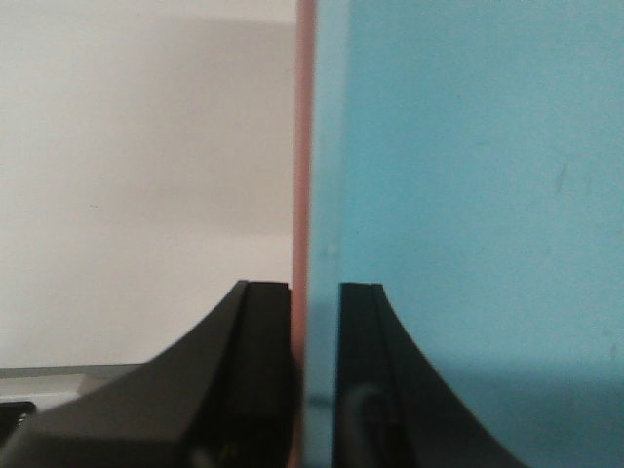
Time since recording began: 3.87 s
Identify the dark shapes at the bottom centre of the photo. Gripper fingers
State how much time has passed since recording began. 3.87 s
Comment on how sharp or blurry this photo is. The photo is soft and blurry, especially in the close foreground.
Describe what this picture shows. A close-up view of dark gripper fingers at a narrow upright strip with reddish and light blue edges, with a pale surface on the left and a flat blue surface on the right.
farther from camera: the point seen at (468, 195) or the spot at (330, 294)? point seen at (468, 195)
Where along the depth axis is the spot at (24, 180), counting from the camera, in centimeters? 31.7
Guess how far the spot at (499, 331) is from the lens. I need it in centimeters. 18.4
